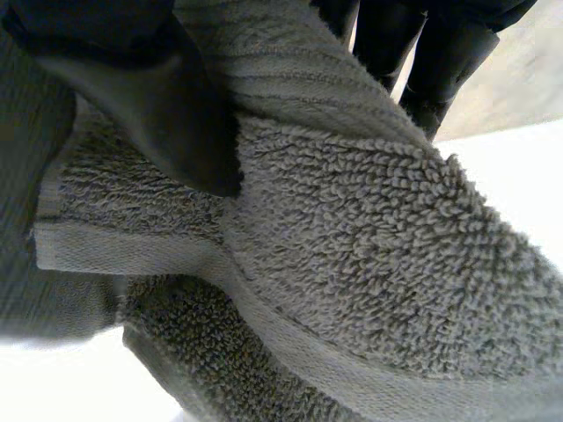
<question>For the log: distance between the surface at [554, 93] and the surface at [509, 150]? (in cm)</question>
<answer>15.0cm</answer>
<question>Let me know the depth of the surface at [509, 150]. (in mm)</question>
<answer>440mm</answer>
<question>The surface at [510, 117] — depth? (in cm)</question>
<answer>55.2cm</answer>
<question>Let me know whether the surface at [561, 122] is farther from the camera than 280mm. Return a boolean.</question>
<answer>True</answer>
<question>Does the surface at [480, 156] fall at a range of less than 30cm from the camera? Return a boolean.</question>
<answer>False</answer>
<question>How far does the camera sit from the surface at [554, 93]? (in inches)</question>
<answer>19.6in</answer>
